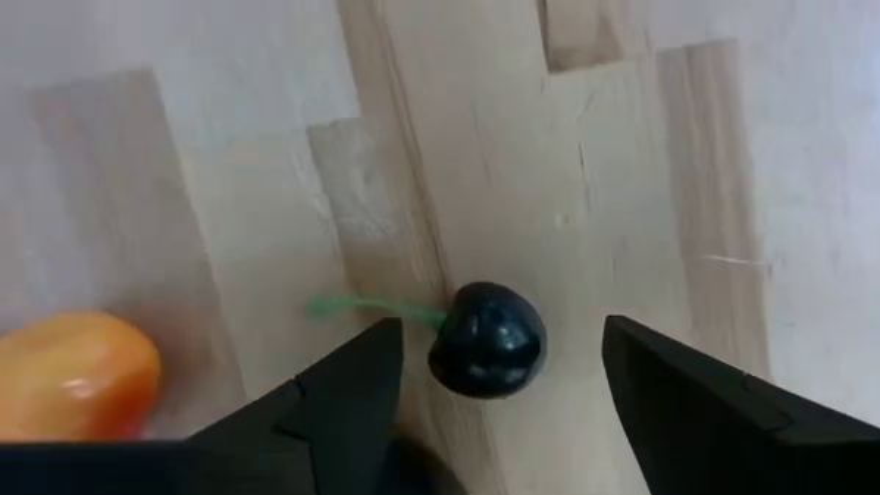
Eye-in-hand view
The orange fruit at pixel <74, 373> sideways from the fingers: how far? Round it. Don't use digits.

Nine centimetres to the left

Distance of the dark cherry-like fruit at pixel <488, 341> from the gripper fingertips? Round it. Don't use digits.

One centimetre

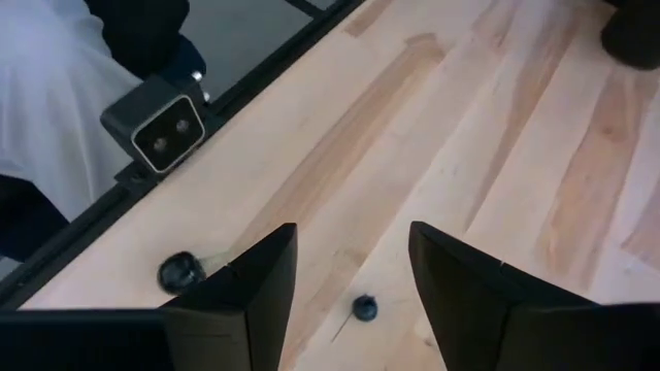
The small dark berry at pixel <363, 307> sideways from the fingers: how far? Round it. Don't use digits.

One centimetre to the right

